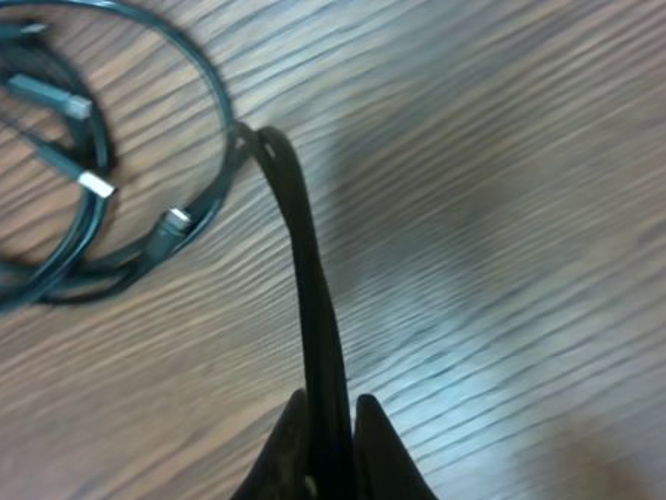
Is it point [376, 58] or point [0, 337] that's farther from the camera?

The more distant is point [0, 337].

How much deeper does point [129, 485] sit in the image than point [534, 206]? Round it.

7 centimetres, approximately.

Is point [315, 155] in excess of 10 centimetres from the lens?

yes

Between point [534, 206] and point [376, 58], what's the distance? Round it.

I get 9 centimetres.

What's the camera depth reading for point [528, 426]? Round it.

The camera is 23 centimetres from point [528, 426].

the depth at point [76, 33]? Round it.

That's 19 centimetres.

